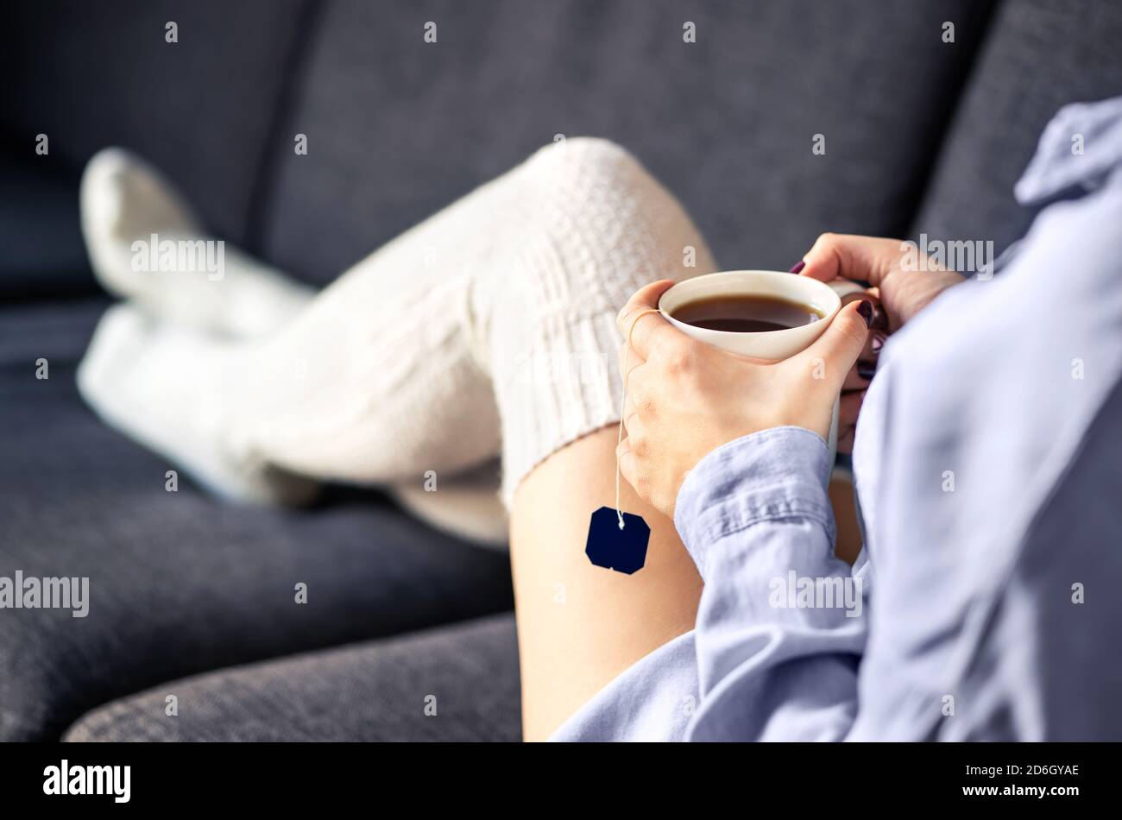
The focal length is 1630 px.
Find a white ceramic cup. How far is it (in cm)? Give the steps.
Location: (769, 337)
Edges: (668, 291), (825, 329)
Apparent size = sqrt((825 - 668)**2 + (329 - 291)**2) = 162 px
Actual size ~ 8.1 cm
Distance = focal length * actual size / apparent size = 1630 * 8.1 / 162 = 81.5 cm
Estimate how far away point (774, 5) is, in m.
1.287
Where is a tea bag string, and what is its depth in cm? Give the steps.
Location: (620, 411)
Edges: (620, 527), (639, 314)
Apparent size = sqrt((639 - 620)**2 + (527 - 314)**2) = 214 px
Actual size ~ 11.5 cm
Distance = focal length * actual size / apparent size = 1630 * 11.5 / 214 = 87.6 cm
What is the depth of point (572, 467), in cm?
90.9
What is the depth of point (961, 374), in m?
0.646
